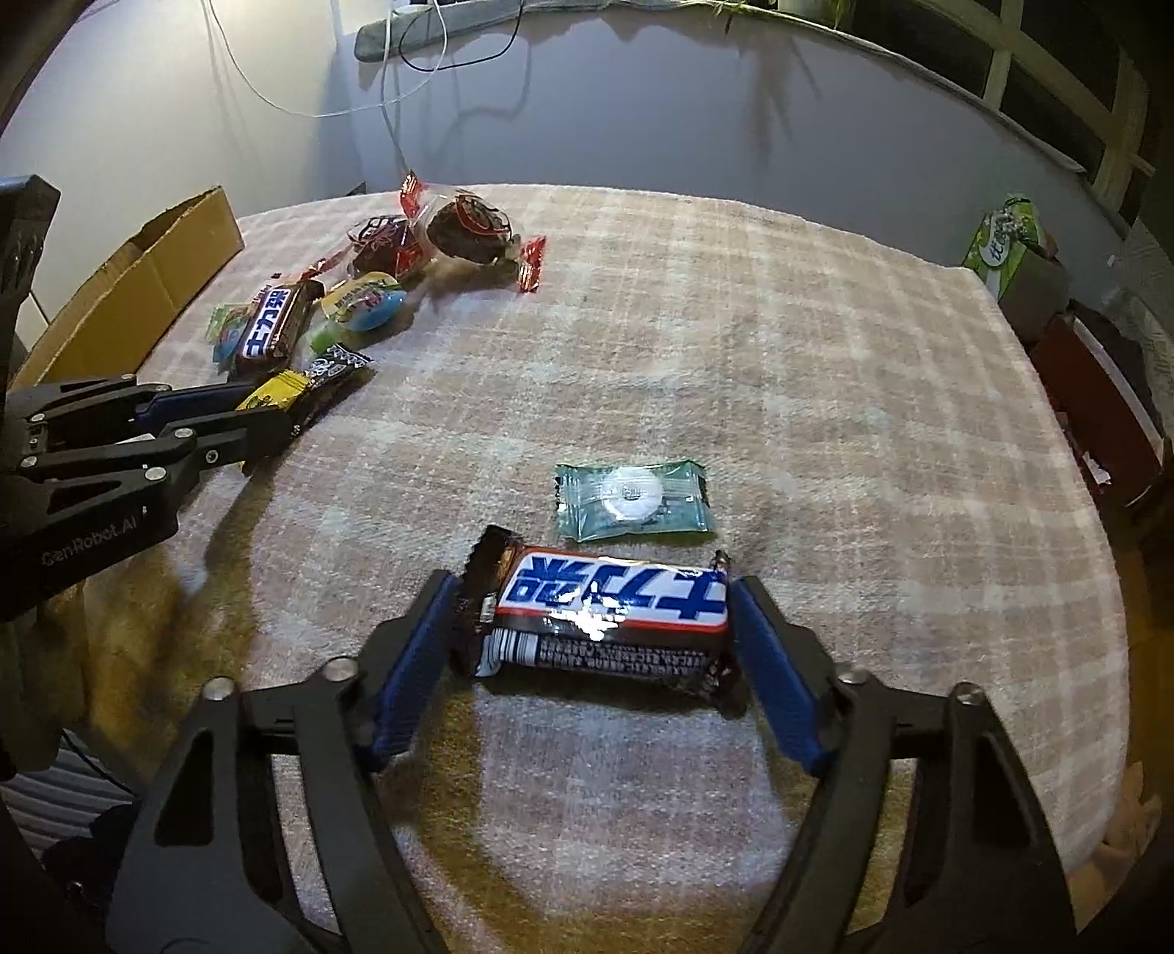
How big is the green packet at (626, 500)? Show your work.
Physical size ≈ 4.5 cm
Edges: (556, 503), (707, 498)
Size in pixels = √((707 - 556)² + (503 - 498)²) = 151 px
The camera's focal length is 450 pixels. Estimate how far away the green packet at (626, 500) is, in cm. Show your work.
Distance = focal length × physical size / size in pixels = 450 × 4.5 / 151 = 13.4 cm
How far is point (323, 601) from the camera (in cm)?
11.5
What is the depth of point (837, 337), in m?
0.189
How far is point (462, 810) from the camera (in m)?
0.085
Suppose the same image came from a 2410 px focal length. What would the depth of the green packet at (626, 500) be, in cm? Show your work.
Distance = focal length × physical size / size in pixels = 2410 × 4.5 / 151 = 71.8 cm
